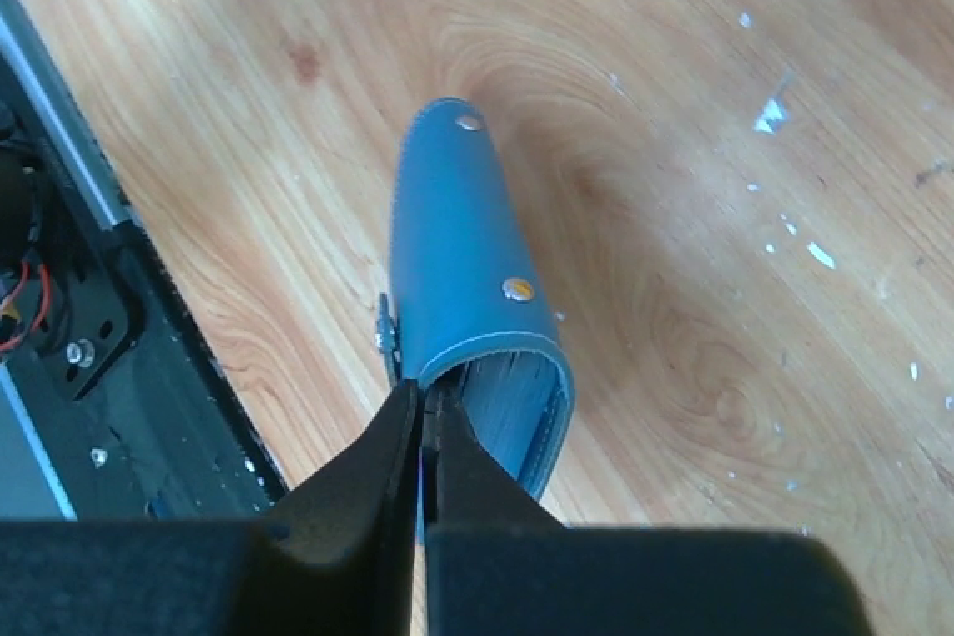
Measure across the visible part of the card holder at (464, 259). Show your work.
Real size ≈ 4.0 cm
Edges: (378, 338), (539, 281)
Size in pixels = √((539 - 378)² + (338 - 281)²) = 171 px
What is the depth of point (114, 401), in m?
0.342
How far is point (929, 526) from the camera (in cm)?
18.8
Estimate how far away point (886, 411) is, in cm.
19.1
